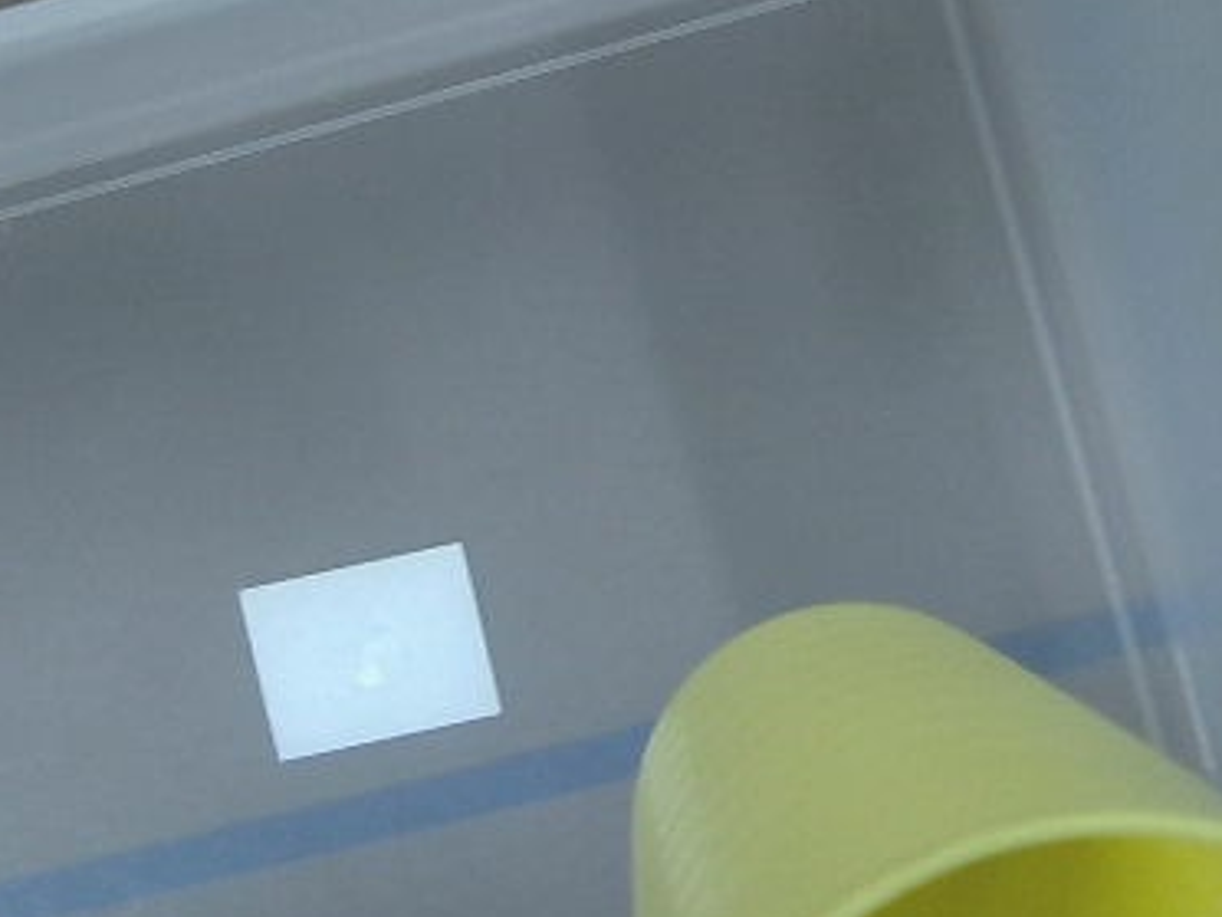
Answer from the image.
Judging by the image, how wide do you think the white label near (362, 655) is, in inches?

1.8in

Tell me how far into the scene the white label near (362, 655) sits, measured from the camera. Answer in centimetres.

30.3cm

